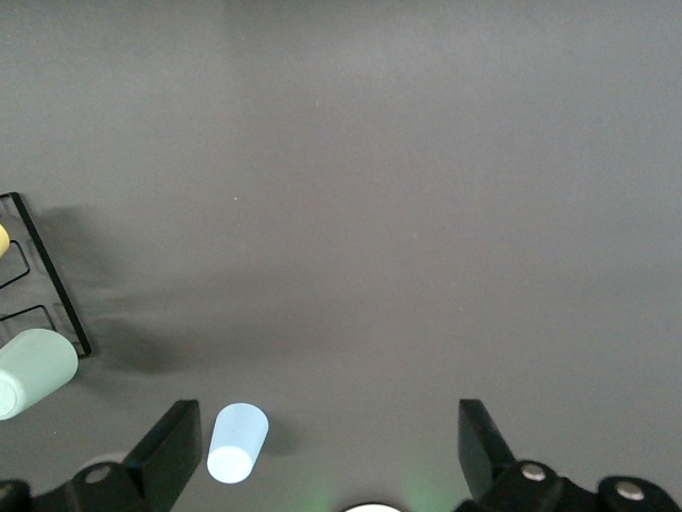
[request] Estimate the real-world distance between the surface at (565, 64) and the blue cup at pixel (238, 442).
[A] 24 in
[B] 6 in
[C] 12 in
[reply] [A] 24 in
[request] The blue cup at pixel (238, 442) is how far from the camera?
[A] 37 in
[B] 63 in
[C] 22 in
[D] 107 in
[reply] [C] 22 in
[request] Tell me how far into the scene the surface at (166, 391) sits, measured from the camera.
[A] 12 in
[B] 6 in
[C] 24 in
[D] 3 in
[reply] [C] 24 in
